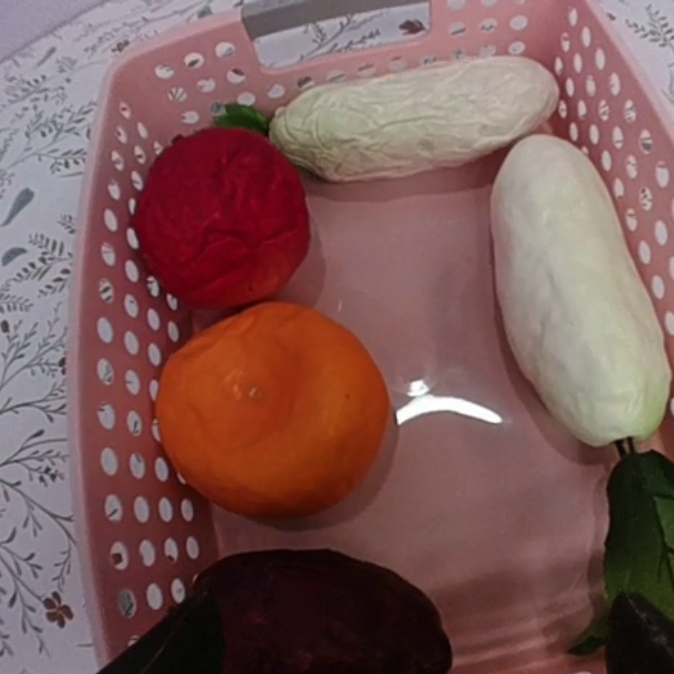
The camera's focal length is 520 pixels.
Question: Gripper to the right of the grey handle? Yes or no?
Answer: Yes.

Question: Along the horizontal axis of the image, is the wrinkled white radish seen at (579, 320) left or right of the red fruit seen at (222, 213)?
Answer: Right.

Question: Identify which of the orange seen at (273, 406) and the basket seen at (487, 512) is farther from the gripper's fingertips.
Answer: The basket.

Question: Is the grey handle down or up from the red fruit seen at (222, 213), going by the image?
Answer: Up.

Question: To get to the wrinkled white radish, does the basket seen at (487, 512) need to travel up or down in the frame?
Answer: Up.

